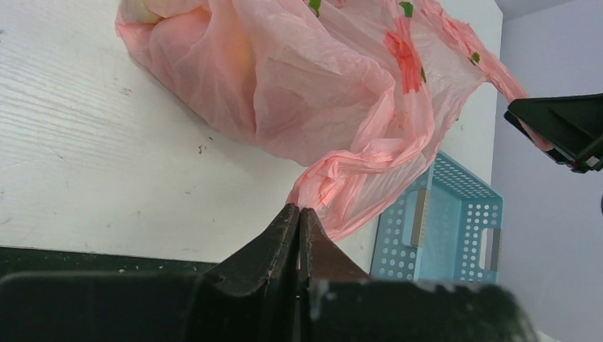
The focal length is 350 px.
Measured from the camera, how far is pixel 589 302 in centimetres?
68.3

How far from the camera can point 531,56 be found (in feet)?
2.886

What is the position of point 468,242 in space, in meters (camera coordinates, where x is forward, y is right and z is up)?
(0.685, 0.333, -0.143)

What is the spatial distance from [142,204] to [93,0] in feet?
0.573

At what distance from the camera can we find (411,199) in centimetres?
50.8

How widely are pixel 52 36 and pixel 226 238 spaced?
0.752 feet

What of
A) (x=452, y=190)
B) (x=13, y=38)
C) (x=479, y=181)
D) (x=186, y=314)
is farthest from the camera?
(x=452, y=190)

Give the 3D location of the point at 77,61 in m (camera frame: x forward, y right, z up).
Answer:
(0.284, -0.180, 0.088)

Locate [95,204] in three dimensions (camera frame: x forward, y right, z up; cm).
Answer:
(29.0, -16.9, -2.8)

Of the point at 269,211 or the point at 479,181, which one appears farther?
the point at 479,181

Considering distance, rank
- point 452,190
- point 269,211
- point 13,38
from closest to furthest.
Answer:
point 13,38
point 269,211
point 452,190

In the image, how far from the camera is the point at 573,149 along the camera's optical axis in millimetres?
321

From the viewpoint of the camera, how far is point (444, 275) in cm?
66.8

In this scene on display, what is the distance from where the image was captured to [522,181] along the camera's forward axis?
0.826 metres

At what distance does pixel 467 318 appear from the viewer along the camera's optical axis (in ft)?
0.098

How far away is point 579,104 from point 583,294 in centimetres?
58.5

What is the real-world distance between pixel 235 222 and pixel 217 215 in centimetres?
2.3

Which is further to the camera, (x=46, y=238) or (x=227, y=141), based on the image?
(x=227, y=141)

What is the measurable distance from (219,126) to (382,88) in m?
0.195

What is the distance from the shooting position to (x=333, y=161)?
0.143 metres

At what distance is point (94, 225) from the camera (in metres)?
0.289

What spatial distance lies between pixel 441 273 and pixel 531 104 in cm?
41.8

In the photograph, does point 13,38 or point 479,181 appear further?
point 479,181
